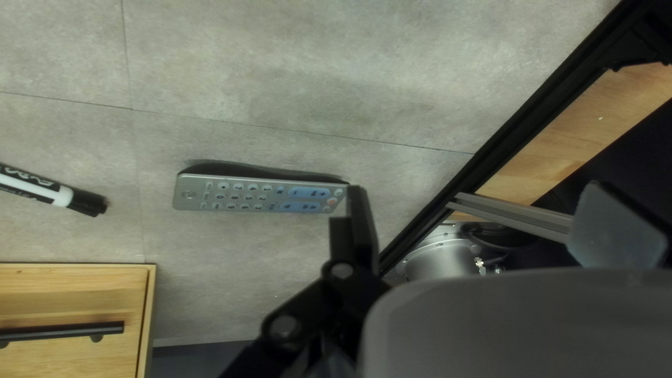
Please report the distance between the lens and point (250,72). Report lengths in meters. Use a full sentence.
In camera coordinates, point (250,72) has a depth of 0.252 m.
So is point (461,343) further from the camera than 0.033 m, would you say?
Yes
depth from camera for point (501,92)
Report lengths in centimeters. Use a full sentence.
The camera sees point (501,92) at a depth of 30.5 cm.
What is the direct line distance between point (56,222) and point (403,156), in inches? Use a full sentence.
Measured point to point, point (56,222) and point (403,156) are 13.0 in apart.
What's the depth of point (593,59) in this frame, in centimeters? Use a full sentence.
From the viewpoint of this photo, point (593,59) is 27.1 cm away.
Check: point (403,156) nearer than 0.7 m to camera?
Yes
